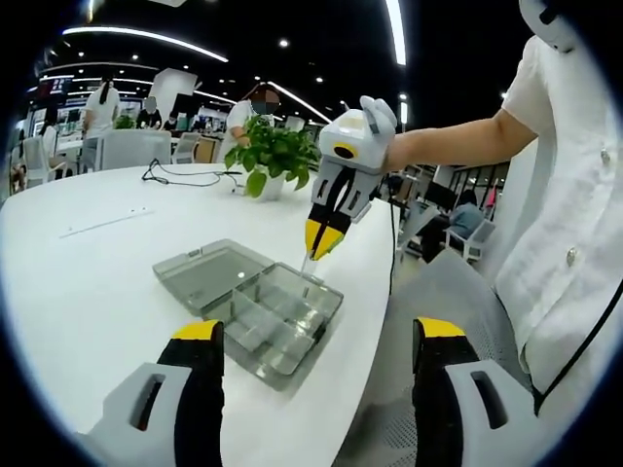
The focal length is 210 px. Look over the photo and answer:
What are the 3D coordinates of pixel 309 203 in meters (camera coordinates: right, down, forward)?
(-0.029, -0.126, 0.886)

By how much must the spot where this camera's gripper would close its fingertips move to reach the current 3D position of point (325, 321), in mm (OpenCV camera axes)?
(8, 48, 114)

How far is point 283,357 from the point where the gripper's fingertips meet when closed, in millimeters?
133

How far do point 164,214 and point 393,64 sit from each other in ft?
12.787

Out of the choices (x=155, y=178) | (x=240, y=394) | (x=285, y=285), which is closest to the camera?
(x=240, y=394)

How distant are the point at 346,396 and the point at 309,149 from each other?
2.317 ft

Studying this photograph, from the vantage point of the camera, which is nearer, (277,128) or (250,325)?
(250,325)

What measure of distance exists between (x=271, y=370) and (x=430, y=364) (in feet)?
0.463

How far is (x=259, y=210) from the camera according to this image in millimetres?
631

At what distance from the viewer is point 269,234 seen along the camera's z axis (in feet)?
1.620

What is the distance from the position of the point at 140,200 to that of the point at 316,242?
0.539m

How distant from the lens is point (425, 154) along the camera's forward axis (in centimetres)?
26.0

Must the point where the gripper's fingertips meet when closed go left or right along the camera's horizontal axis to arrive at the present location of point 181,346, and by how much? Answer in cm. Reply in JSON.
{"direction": "left", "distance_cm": 6.1}

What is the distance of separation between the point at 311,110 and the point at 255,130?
530.1 centimetres

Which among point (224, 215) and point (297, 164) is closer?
point (224, 215)

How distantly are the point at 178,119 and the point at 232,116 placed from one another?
239.4 cm

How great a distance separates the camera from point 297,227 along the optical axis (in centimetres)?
59.7

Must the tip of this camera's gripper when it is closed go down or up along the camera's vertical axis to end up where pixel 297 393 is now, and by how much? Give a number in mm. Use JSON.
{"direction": "down", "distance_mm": 111}

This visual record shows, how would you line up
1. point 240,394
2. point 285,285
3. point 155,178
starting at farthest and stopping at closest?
point 155,178 > point 285,285 > point 240,394

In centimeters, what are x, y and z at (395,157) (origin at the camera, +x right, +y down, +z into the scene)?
(11.0, -10.5, 25.5)

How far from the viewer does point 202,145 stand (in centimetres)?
392.1

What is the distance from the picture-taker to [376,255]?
0.577 meters

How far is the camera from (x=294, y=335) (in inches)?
7.67

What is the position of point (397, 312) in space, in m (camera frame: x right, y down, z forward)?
(0.147, 0.144, 0.328)

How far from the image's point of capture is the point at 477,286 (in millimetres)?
215

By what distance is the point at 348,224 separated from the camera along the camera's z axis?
9.68 inches

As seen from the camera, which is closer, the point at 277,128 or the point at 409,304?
the point at 409,304
